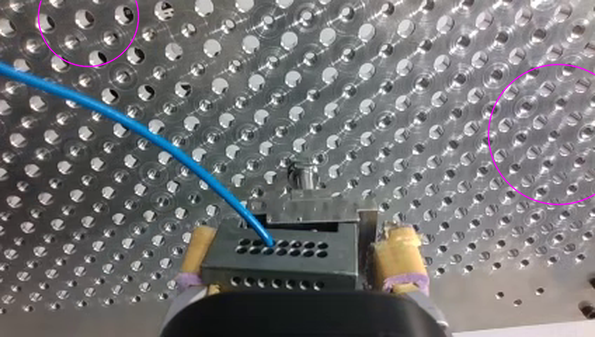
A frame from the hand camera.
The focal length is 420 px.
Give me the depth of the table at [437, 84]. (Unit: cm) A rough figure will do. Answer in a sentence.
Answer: The distance between the lens and the table at [437, 84] is 23 cm.
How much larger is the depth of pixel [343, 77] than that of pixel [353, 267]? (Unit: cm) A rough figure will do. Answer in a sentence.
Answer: Along the optical axis, pixel [343, 77] is offset behind pixel [353, 267] by 12 cm.
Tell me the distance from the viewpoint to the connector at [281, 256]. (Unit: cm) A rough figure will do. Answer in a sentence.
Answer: The camera sees the connector at [281, 256] at a depth of 11 cm.
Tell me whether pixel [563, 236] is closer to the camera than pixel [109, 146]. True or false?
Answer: False.
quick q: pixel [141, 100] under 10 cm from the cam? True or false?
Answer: False.
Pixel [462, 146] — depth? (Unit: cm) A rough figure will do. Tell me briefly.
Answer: The depth at pixel [462, 146] is 25 cm.
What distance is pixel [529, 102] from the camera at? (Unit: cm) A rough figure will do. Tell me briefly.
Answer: The distance from the camera to pixel [529, 102] is 24 cm.
